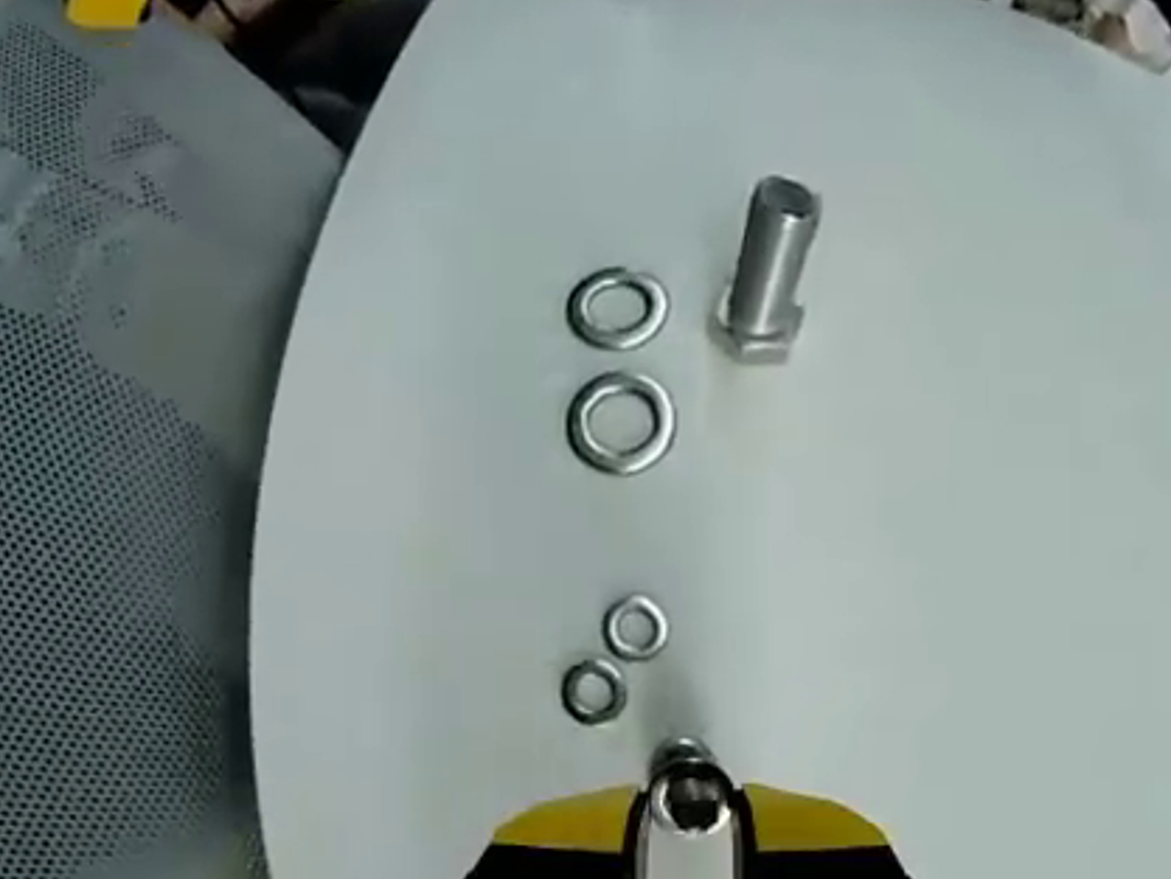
Not the length, the width: how wide is the small steel washer seen at x=644, y=285?
Answer:
Approx. 3.6 centimeters
